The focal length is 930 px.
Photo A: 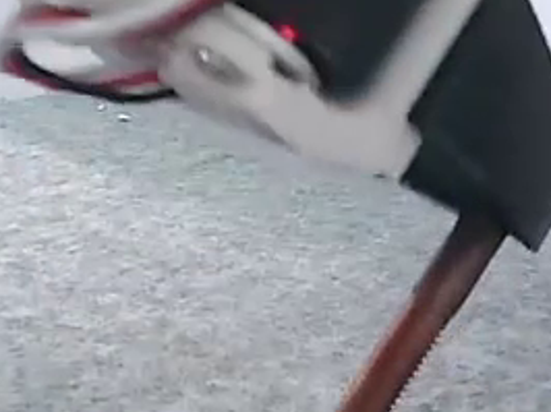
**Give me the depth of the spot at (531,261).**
About 38.3 centimetres.

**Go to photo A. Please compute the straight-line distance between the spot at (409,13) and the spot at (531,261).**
About 28.4 centimetres.

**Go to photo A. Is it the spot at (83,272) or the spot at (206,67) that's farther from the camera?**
The spot at (83,272).

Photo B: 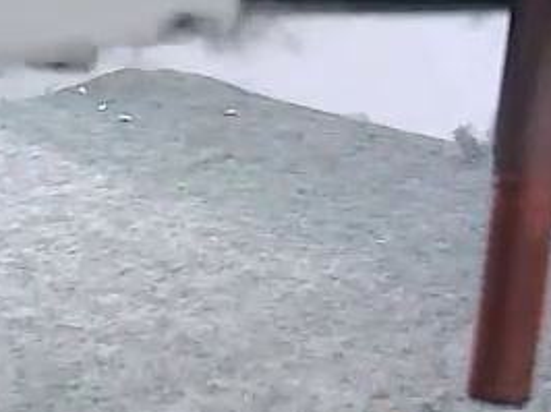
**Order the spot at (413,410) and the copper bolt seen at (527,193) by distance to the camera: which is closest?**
The copper bolt seen at (527,193).

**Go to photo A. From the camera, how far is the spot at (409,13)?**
About 11.8 centimetres.

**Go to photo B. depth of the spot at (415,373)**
About 31.0 centimetres.

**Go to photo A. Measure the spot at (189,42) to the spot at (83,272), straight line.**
About 29.8 centimetres.

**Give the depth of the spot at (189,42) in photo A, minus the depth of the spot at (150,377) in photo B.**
-20.7 centimetres.

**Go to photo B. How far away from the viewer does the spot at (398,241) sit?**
About 41.4 centimetres.

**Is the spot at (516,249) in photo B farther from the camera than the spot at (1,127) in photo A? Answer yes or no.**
No.

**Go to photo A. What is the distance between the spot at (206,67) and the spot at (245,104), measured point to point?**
About 0.6 centimetres.

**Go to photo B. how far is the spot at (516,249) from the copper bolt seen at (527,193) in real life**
About 0.8 centimetres.

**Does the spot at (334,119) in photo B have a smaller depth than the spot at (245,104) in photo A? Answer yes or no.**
No.

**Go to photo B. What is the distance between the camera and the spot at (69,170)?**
About 52.3 centimetres.

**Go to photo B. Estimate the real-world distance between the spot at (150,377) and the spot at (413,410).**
About 8.9 centimetres.

